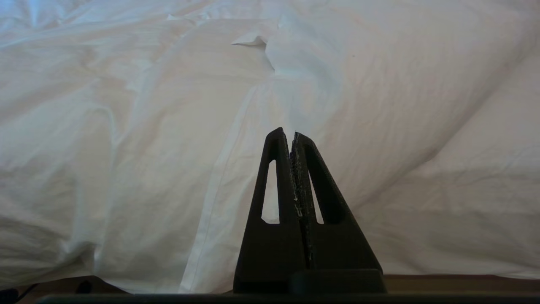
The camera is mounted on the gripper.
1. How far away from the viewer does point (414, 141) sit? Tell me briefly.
Point (414, 141) appears at a camera distance of 29 centimetres.
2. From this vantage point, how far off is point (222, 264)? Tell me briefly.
The depth of point (222, 264) is 27 centimetres.
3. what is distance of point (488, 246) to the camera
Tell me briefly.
The distance between the lens and point (488, 246) is 40 centimetres.
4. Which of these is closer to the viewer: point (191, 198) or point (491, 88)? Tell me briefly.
In the depth comparison of point (191, 198) and point (491, 88), the closer one is point (191, 198).
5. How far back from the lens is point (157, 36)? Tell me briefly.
Measured from the camera, point (157, 36) is 48 centimetres away.
